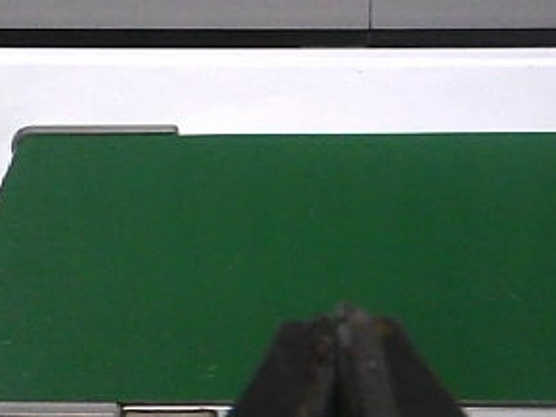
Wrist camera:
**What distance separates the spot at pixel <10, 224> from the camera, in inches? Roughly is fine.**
Looks like 16 in.

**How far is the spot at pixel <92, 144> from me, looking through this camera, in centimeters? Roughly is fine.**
Estimated at 45 cm.

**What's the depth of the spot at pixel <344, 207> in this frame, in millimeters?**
I'd say 410 mm.

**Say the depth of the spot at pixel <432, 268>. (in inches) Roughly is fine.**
Somewhere near 15 in.

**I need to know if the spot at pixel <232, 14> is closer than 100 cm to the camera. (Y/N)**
Y

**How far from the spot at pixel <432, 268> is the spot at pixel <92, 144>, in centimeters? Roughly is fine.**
My estimate is 17 cm.

